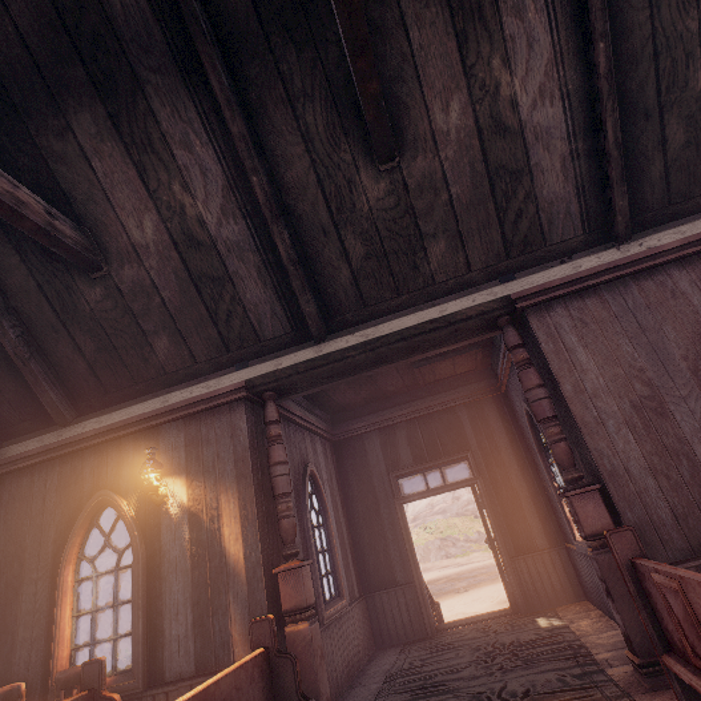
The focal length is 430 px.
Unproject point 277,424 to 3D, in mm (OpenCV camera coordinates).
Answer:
(-958, 968, 5703)

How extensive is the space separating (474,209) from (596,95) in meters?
1.74

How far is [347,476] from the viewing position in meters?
9.11

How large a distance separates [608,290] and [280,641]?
5.53 meters

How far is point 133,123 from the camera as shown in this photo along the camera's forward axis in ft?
16.1

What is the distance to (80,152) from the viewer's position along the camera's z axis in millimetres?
5047

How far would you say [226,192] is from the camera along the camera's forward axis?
204 inches

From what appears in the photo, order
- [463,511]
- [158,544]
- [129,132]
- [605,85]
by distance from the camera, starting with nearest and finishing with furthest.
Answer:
[605,85]
[129,132]
[158,544]
[463,511]

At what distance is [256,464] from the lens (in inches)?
221

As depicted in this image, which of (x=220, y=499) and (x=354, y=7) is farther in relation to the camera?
(x=220, y=499)

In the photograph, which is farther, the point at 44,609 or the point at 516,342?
the point at 44,609

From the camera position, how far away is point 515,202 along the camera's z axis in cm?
514

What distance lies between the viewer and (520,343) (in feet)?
16.9

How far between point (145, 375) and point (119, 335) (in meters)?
0.67

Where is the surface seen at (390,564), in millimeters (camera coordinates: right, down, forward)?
(772, 4056, 8337)

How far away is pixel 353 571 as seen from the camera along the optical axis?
8152 mm

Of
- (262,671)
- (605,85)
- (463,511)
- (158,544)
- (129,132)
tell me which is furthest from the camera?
(463,511)

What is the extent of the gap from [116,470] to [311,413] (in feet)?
11.3

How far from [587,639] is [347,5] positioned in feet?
24.4

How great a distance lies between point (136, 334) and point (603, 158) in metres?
6.37

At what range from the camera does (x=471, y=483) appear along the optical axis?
8.35 meters

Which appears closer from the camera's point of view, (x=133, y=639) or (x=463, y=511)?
(x=133, y=639)

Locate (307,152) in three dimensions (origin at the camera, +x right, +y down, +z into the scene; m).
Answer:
(-0.50, -2.38, 4.97)
